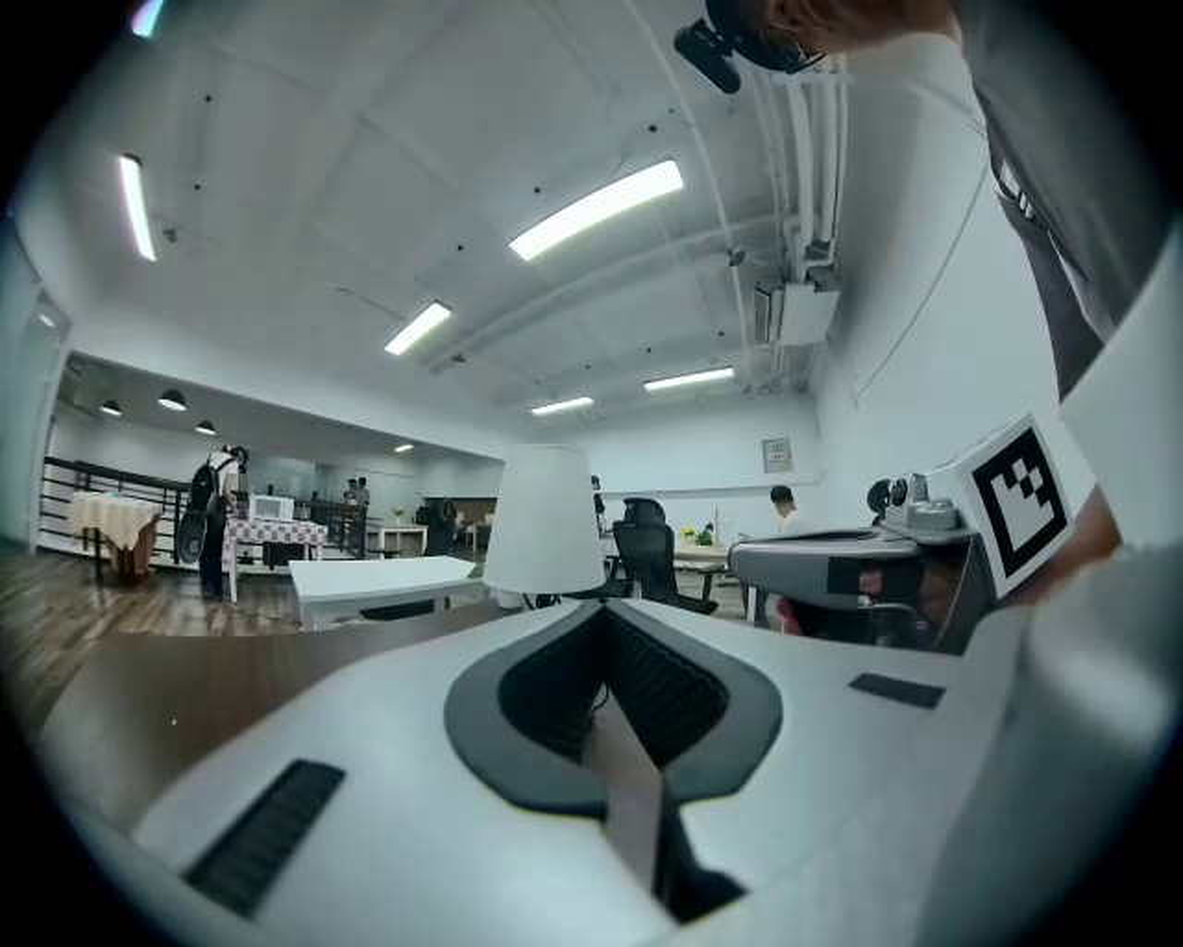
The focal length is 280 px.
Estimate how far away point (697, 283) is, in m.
2.497
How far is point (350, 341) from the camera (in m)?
2.909
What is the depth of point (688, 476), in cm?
457.8
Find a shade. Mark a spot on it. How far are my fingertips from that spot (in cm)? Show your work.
Where the fingertips would meet: at (614, 597), depth ≈ 11.0 cm
Shade: at (544, 544), depth ≈ 30.3 cm
Forward = object depth - fingertip depth = 30.3 - 11.0 = 19.3 cm
Right of the fingertips ≈ -6.5 cm
Down from the fingertips ≈ 3.1 cm
Total distance = √(forward² + right² + down²) = √(19.3² + (-6.5)² + 3.1²) = 20.6 cm
